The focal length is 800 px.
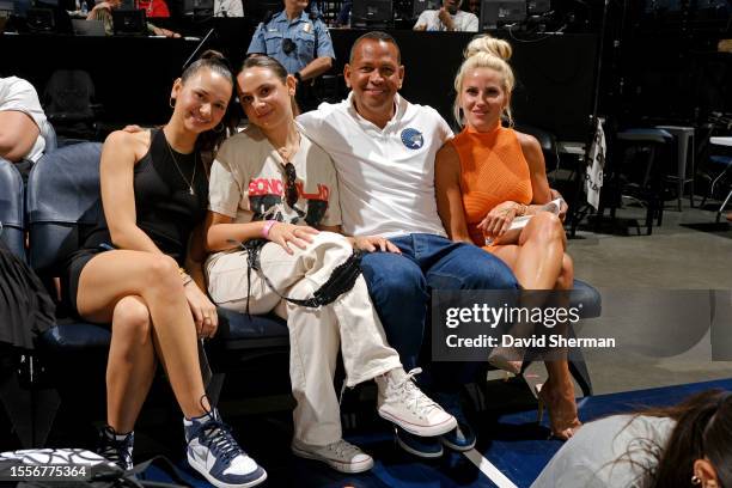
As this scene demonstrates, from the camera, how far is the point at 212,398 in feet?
7.81

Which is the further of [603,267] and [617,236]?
[617,236]

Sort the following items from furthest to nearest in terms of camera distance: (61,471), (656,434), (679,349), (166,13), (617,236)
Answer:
(166,13) > (617,236) > (679,349) > (61,471) > (656,434)

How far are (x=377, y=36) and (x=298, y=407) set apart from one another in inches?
51.9

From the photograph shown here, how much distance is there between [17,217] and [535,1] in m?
5.59

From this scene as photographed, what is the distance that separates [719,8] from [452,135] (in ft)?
21.6

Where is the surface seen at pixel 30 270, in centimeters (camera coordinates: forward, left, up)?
(235, 98, -8)

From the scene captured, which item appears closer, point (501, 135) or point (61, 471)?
point (61, 471)

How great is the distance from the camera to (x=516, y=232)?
8.91 ft

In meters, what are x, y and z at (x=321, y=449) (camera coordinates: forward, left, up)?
(2.38, 0.13, -0.61)

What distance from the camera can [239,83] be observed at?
2.60 m

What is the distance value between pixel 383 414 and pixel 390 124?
3.41 ft

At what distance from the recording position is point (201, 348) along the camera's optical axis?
7.55 feet

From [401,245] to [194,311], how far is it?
756 millimetres

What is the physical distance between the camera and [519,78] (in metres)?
6.85

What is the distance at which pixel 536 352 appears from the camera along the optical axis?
2580 mm

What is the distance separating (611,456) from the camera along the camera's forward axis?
4.20ft

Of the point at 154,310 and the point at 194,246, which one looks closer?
the point at 154,310

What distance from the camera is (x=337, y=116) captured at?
9.21ft

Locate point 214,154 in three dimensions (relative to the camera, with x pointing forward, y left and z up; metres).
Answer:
(2.63, 0.50, 0.29)

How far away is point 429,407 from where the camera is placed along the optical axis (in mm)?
2344

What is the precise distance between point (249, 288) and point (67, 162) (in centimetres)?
82

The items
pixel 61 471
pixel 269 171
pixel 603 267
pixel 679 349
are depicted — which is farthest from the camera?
pixel 603 267
